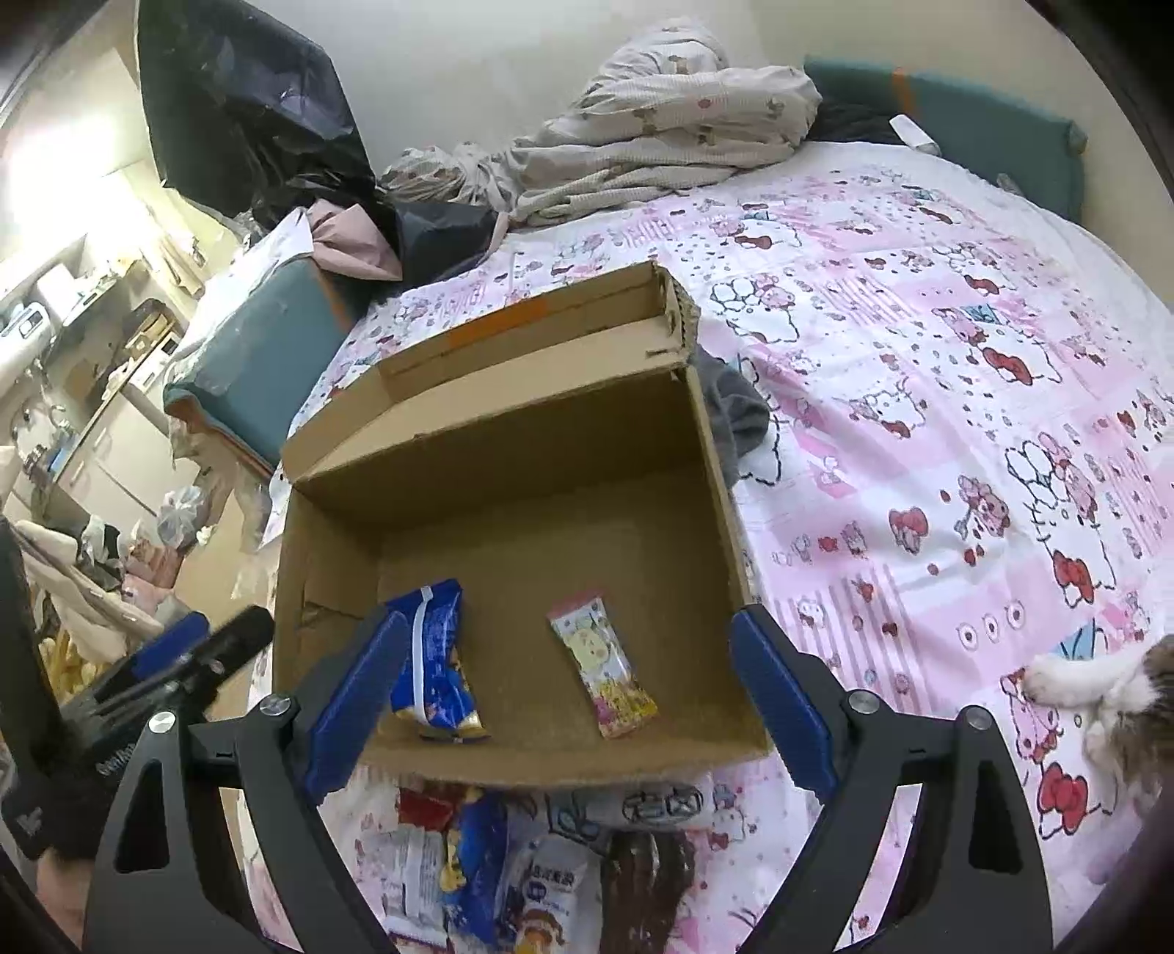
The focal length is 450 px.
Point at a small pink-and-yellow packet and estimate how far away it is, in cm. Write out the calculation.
Location: (601, 668)
Opposite edges: (580, 679), (627, 657)
Span in pixels = √((627 - 580)² + (679 - 657)²) = 52 px
Physical span ≈ 3.1 cm
Distance from the camera = focal length × physical span / span in pixels = 450 × 3.1 / 52 = 26.8 cm
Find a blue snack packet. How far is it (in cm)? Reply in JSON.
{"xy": [436, 660], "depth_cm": 27.1}
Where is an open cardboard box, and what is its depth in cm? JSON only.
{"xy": [514, 418], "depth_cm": 24.2}
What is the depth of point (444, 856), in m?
0.187
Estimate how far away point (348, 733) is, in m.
0.073
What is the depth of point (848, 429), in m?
0.286
